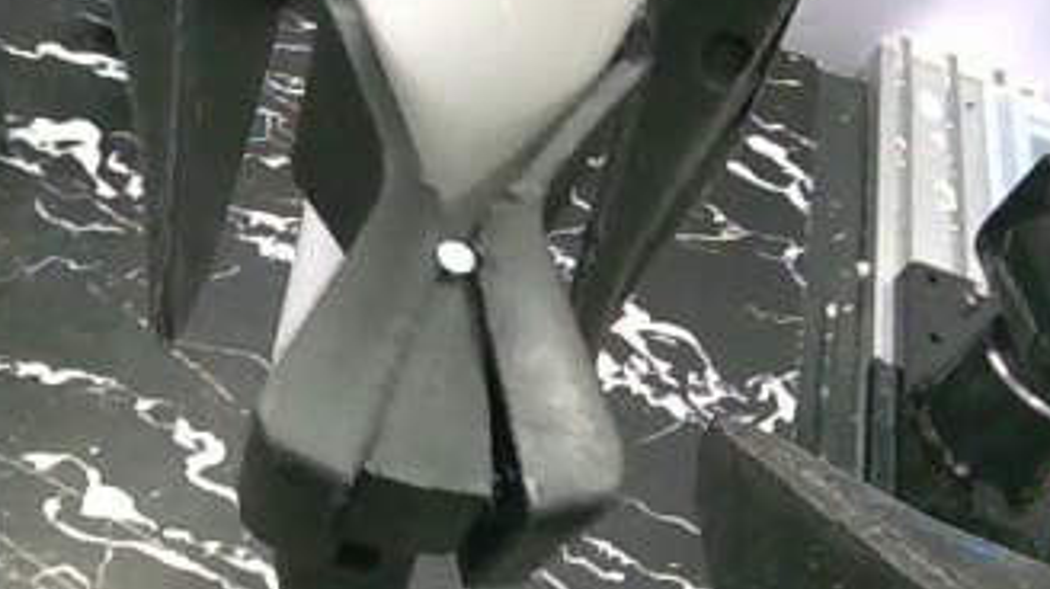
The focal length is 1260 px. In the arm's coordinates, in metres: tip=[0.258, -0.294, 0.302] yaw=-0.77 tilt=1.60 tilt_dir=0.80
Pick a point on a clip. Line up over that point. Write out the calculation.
Clip: pixel (433, 379)
Where the gripper would land: (328, 445)
Offset right in the image ≈ 0.008 m
Offset up in the image ≈ -0.003 m
Image right, in the arm's axes = (cos(yaw), sin(yaw)) = (cos(-0.77), sin(-0.77)) = (0.718, -0.696)
Image up, in the arm's axes = (-sin(yaw), cos(yaw)) = (0.696, 0.718)
Move = offset right · image right + offset up · image up = 0.008 · (0.718, -0.696) + (-0.003) · (0.696, 0.718) = (0.004, -0.008) m
Goal = tip + move = (0.258, -0.294) + (0.004, -0.008) = (0.262, -0.302) m
Length of the move = √(0.004² + (-0.008)²) = 0.009 m
Already lined up (within 0.02 m)? 0.009 < 0.02, so yes
